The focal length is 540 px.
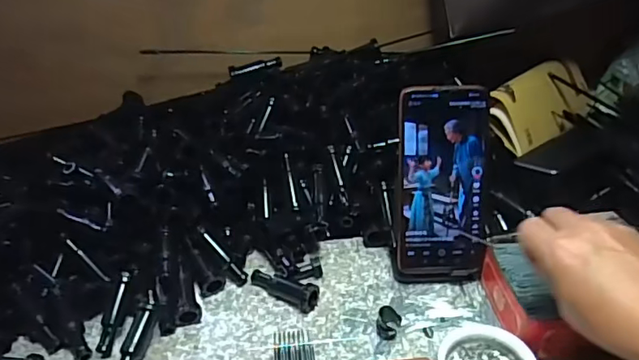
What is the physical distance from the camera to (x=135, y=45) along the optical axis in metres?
0.67

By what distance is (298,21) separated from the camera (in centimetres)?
67.7

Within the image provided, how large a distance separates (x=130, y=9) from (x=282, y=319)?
418 millimetres

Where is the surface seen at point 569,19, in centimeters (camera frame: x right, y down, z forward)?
(35.7, -23.0, 76.5)

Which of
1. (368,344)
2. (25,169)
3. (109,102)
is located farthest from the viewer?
(109,102)

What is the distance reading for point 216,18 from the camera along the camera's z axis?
0.65 metres

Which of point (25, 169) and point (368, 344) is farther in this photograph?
point (25, 169)

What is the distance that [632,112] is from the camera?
62.8 cm

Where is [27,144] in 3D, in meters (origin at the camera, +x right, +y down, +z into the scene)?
(-0.375, -0.045, 0.689)

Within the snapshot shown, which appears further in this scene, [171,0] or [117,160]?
[171,0]

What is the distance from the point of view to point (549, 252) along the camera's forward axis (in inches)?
13.66

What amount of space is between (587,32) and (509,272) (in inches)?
17.74

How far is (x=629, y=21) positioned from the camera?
2.315 ft

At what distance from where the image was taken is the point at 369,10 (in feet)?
2.24

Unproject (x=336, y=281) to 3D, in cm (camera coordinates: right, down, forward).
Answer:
(1.6, 9.7, 51.2)

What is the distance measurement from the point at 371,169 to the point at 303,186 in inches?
2.96

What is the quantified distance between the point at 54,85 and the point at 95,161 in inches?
7.04

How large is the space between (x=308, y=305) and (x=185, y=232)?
0.470 ft

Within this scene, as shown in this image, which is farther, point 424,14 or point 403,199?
point 424,14

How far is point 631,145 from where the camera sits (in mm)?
586

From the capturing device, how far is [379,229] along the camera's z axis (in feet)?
1.78

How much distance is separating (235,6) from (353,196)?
0.944 feet

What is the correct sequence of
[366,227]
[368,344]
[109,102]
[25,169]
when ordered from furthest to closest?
1. [109,102]
2. [25,169]
3. [366,227]
4. [368,344]
